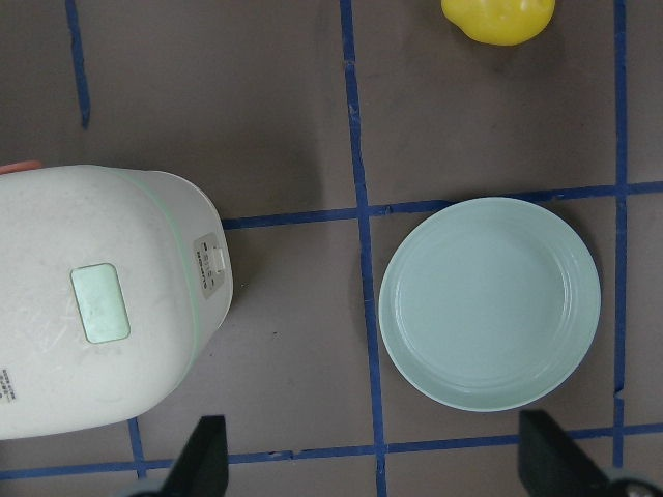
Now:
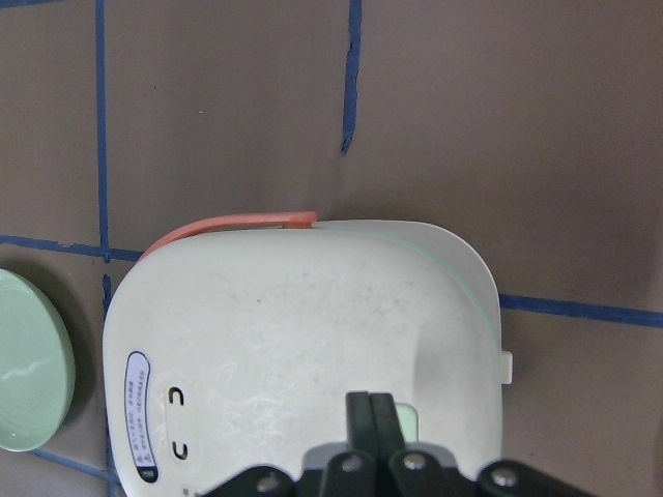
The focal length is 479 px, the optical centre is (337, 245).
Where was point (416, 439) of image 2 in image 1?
[117, 284]
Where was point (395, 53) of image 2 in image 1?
[111, 43]
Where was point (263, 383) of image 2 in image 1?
[5, 276]
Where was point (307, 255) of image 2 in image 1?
[21, 180]
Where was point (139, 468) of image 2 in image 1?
out of view
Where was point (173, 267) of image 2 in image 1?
out of view
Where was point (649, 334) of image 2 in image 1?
[328, 226]
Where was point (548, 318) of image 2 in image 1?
[264, 229]
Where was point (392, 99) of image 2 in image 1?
[116, 80]
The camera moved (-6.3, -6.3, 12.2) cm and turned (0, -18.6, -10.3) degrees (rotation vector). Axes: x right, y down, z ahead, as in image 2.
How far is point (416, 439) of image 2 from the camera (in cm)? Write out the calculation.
Match in image 1: (117, 284)
Lens distortion: small
Corrected for the turn = (117, 284) rotated by (0, 18.6, 10.3) degrees = (282, 257)
Shift in y = 257 - 439 = -182 px
Pixels from centre = 257 - 245 = 12 px
Depth = (focal length × move down - pixels from centre × move ahead) / shift = (479 × (-6.3) - 12 × 12.2) / (-182) = (-3017.7 - 146.4) / (-182) = -3164.1 / (-182) = 17.4 cm
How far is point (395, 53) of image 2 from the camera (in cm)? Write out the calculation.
Match in image 1: (111, 43)
Lens distortion: small
Corrected for the turn = (111, 43) rotated by (0, 18.6, 10.3) degrees = (316, 38)
Shift in x = 316 - 395 = -79 px
Pixels from centre = 316 - 337 = -21 px
Depth = (focal length × move right - pixels from centre × move ahead) / shift = (479 × (-6.3) - (-21) × 12.2) / (-79) = (-3017.7 - (-256.2)) / (-79) = -2761.5 / (-79) = 35.0 cm
